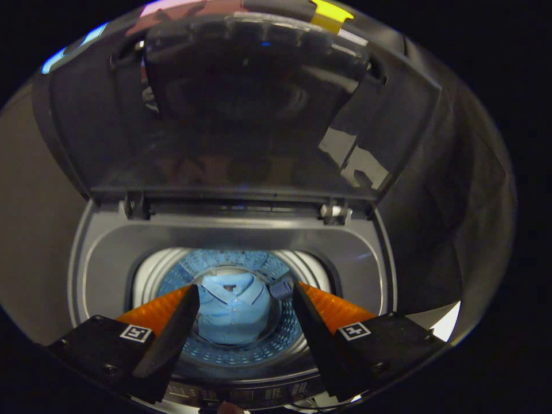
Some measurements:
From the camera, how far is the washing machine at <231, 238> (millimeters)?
Its depth is about 204 mm.
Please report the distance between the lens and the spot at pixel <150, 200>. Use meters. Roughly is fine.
I'd estimate 0.18 m.
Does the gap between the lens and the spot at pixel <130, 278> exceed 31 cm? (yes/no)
no
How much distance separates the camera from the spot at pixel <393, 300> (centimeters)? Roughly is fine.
It's about 17 cm away.
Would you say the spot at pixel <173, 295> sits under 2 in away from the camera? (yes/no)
no
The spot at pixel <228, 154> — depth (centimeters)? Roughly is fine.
16 cm from the camera.
